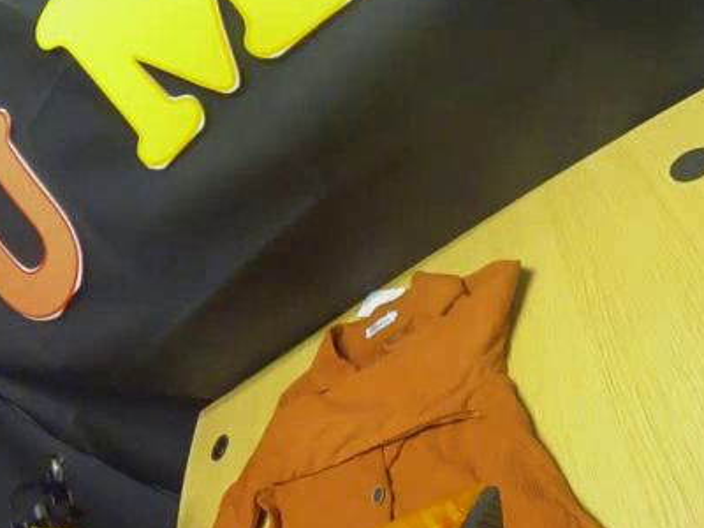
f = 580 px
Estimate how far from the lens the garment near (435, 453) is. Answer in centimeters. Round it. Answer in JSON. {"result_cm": 50}
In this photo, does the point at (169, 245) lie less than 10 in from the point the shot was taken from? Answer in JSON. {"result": false}
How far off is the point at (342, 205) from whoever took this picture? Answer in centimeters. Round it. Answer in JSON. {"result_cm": 73}
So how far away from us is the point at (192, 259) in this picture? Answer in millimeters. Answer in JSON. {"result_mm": 789}
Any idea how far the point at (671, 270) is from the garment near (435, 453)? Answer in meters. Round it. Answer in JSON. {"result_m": 0.29}
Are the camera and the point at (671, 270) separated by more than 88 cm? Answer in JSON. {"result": false}
